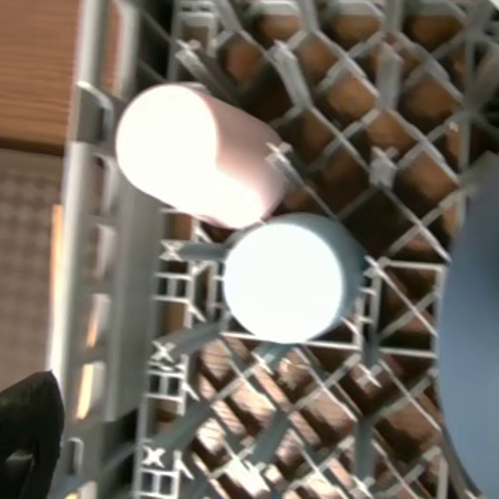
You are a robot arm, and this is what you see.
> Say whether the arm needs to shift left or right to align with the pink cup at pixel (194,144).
left
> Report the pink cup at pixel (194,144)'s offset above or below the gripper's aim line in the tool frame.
up by 2.1 cm
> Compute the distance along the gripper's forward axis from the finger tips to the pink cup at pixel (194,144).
~15.2 cm
